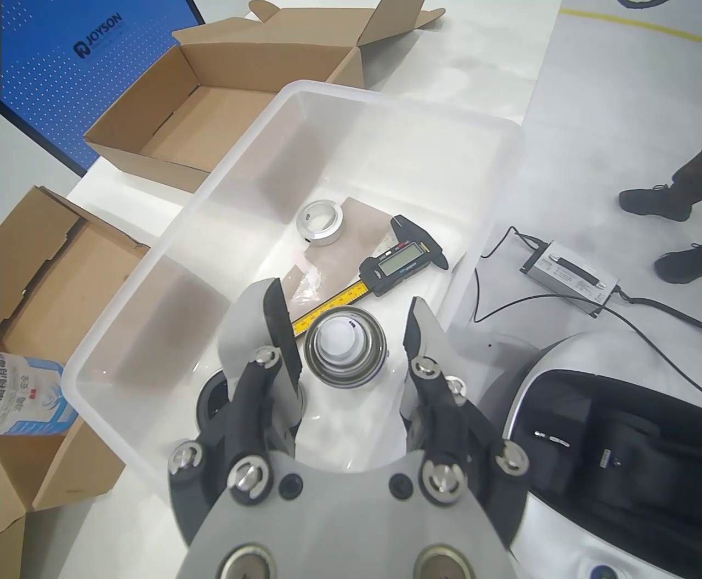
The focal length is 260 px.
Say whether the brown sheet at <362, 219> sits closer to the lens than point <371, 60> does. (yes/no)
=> Yes
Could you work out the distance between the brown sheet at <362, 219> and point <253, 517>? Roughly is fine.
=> 10 inches
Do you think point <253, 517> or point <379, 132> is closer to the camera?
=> Point <253, 517>
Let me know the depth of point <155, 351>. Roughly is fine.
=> 8 inches
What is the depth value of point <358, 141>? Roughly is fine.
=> 10 inches
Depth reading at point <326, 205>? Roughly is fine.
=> 11 inches
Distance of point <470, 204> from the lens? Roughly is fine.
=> 10 inches
